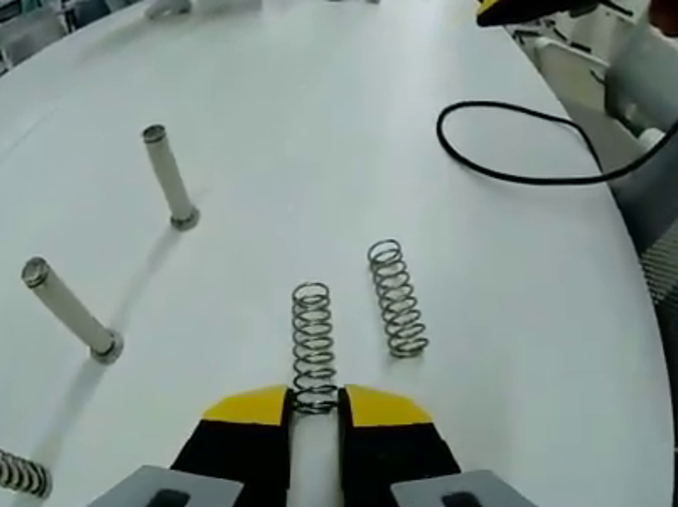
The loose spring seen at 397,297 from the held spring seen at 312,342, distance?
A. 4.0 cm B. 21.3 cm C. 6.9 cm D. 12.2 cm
A
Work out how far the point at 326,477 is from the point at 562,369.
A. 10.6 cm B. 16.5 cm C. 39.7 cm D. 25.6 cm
A
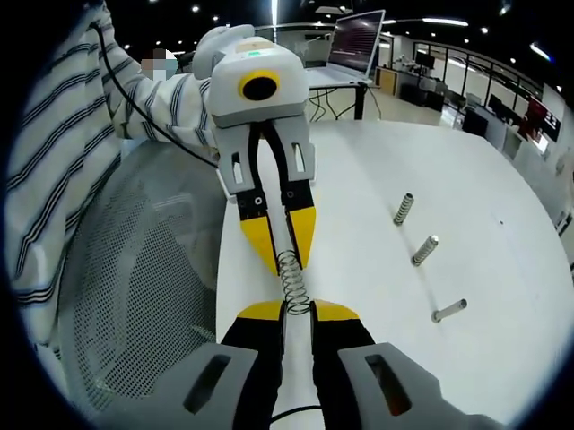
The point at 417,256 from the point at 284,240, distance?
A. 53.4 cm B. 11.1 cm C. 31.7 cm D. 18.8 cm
D
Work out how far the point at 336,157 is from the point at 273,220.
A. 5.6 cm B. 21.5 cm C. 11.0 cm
B
